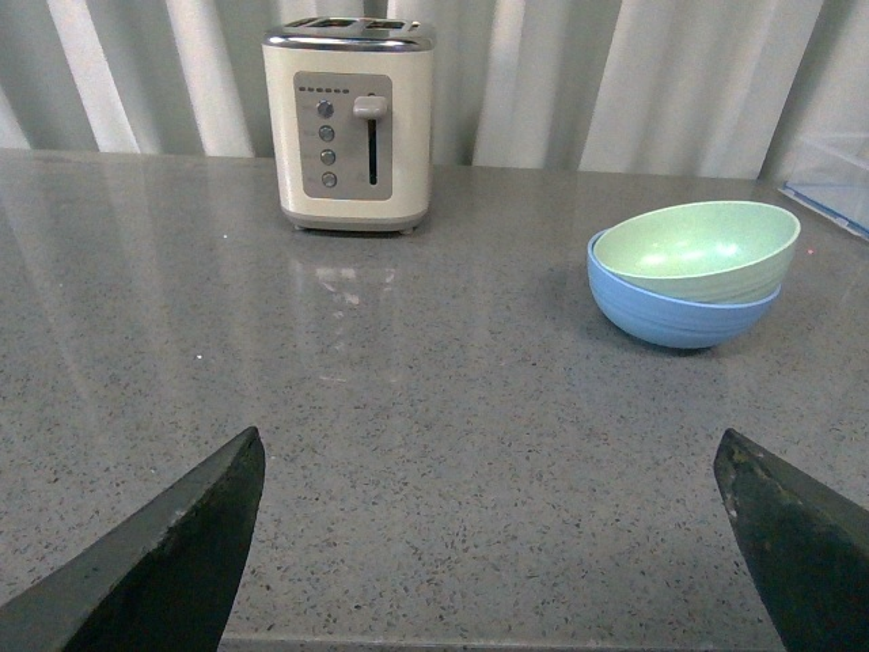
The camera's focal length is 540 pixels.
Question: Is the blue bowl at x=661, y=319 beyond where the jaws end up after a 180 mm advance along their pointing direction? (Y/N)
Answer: Y

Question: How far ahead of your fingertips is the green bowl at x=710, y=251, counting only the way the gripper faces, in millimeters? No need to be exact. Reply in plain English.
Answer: In the pointing direction, the distance still to close between the jaws and the green bowl at x=710, y=251 is 331 mm.

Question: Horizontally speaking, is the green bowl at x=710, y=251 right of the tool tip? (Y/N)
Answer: Y

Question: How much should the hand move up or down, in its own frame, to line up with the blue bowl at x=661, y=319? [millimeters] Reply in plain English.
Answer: The gripper's vertical error to the blue bowl at x=661, y=319, expressed in its own frame, is 103 mm down.

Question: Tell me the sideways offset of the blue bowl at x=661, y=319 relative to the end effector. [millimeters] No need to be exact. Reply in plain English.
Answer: Measured left/right from the fingertips, the blue bowl at x=661, y=319 sits 143 mm right.

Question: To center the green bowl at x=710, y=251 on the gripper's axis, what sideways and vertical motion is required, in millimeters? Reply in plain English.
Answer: To center the green bowl at x=710, y=251 on the tool axis, the gripper moves 215 mm right and 91 mm down.

